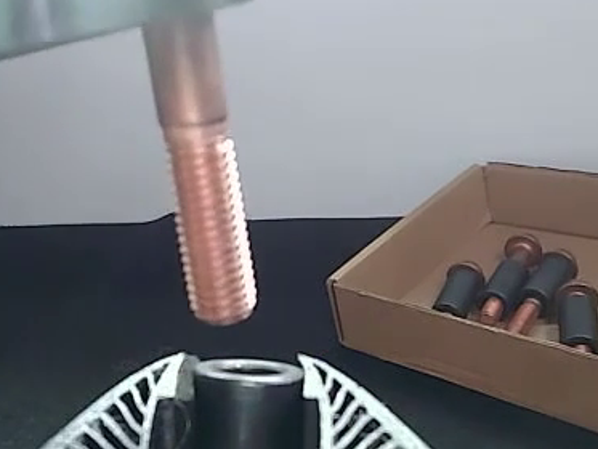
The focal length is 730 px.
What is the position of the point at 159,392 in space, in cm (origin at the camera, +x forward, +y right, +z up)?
(11.9, -2.3, -2.8)

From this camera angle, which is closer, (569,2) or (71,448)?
(71,448)

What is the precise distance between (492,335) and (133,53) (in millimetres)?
349

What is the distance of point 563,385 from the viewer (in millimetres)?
299

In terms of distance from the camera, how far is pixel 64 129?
58.9cm

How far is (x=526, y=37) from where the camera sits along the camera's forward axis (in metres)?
0.44

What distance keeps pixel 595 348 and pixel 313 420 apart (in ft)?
0.80

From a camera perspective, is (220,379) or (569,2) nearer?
(220,379)

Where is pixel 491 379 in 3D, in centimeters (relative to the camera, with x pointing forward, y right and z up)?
(32.4, 8.5, -6.8)

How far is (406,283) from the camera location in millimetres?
413

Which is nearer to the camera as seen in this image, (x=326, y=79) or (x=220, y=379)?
(x=220, y=379)

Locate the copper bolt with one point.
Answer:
(206,193)

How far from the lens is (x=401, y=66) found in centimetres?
47.1

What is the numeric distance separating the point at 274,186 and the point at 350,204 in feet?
0.19

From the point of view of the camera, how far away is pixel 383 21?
18.24 inches

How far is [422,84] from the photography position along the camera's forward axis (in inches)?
18.57

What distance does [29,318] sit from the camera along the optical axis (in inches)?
19.95

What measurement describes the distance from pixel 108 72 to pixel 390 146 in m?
0.22
